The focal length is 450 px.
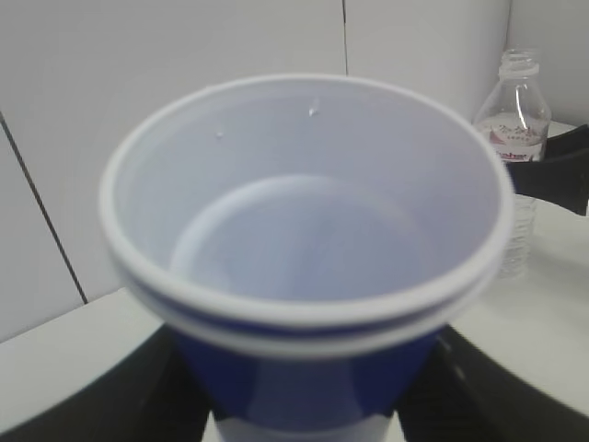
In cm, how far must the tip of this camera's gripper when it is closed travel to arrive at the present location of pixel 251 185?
4.1

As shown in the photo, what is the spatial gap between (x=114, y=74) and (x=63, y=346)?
11.07 inches

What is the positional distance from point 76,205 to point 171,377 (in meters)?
0.44

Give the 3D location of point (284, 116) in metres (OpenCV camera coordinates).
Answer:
(-0.003, -0.024, 0.121)

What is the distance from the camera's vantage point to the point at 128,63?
0.45 m

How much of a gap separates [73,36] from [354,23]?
34.3cm

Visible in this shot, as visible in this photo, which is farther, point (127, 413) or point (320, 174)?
point (320, 174)

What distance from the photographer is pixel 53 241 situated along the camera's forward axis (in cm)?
47.3

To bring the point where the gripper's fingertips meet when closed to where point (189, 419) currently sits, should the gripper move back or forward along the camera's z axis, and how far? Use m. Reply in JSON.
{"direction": "back", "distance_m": 0.027}

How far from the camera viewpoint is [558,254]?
20.09 inches

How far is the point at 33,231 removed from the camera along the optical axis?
0.46 metres

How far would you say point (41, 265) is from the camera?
0.48 metres

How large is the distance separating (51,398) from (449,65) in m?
0.70

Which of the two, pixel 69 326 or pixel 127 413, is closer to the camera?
pixel 127 413

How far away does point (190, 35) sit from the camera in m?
0.47

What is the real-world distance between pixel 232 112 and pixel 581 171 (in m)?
0.36

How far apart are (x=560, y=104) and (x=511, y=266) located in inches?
18.35

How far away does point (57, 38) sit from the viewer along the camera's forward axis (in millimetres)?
405

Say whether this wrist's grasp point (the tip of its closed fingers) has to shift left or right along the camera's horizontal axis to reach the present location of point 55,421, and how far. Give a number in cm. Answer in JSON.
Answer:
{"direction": "left", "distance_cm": 3.6}

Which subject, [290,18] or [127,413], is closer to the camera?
[127,413]

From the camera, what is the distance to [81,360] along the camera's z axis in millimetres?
450

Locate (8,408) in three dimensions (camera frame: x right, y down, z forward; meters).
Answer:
(-0.257, 0.182, 0.409)

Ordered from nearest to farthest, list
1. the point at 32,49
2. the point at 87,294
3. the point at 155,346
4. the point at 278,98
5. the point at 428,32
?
the point at 155,346 → the point at 278,98 → the point at 32,49 → the point at 87,294 → the point at 428,32

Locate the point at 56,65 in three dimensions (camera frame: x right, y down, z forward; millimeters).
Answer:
(-215, -126, 413)

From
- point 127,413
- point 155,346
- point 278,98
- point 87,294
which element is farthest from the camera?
point 87,294

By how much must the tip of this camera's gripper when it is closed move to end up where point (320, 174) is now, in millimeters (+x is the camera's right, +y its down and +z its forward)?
(5, -41, 9)

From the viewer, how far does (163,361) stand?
84 mm
